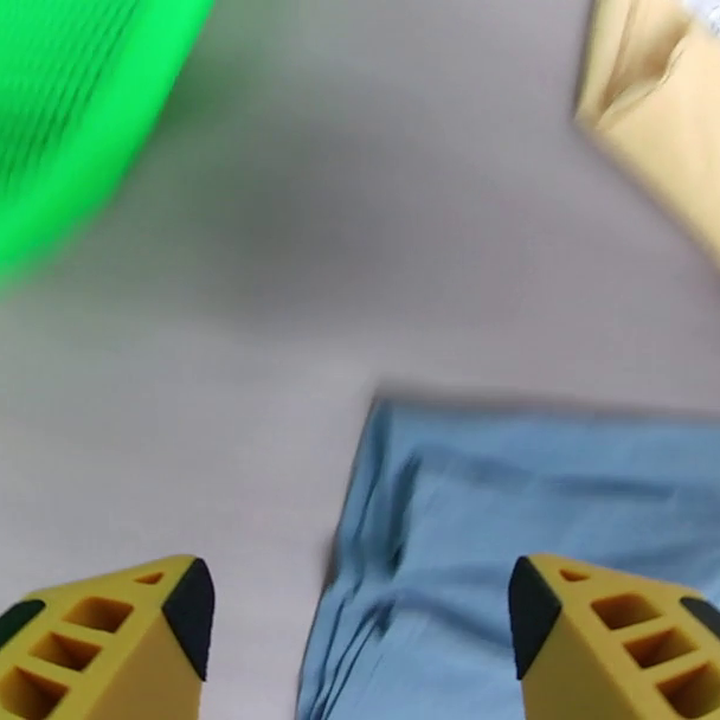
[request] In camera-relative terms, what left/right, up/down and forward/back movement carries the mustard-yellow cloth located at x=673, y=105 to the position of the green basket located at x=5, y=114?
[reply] 13.3 inches to the left; 1.4 inches down; 1.8 inches back
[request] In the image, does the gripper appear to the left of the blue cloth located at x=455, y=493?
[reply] Yep
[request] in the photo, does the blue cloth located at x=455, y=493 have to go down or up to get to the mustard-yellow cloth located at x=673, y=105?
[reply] Up
